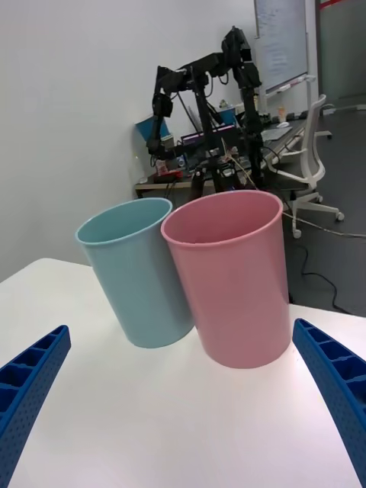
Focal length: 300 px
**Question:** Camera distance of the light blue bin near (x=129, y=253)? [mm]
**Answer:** I'd estimate 428 mm.

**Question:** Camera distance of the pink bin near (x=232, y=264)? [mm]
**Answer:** I'd estimate 346 mm.

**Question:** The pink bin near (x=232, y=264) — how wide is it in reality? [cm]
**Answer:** Probably around 14 cm.

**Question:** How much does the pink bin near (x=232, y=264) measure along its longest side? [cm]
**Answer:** My estimate is 26 cm.

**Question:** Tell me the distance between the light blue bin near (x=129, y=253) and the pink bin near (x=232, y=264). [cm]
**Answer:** 16 cm

